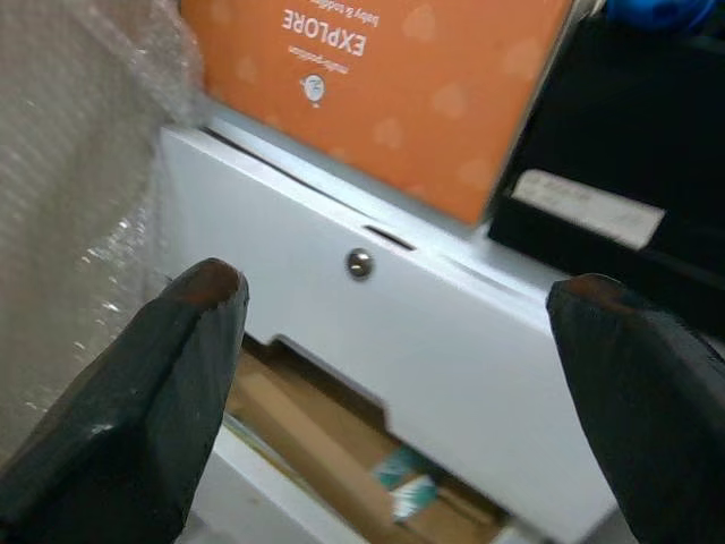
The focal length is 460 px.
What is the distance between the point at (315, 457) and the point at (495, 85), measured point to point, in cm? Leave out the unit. 36.9
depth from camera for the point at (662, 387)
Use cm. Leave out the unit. 6.4
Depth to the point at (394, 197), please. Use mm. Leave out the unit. 292
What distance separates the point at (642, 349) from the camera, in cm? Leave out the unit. 6.8
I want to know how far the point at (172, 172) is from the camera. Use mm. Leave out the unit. 341
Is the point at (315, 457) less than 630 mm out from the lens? Yep.
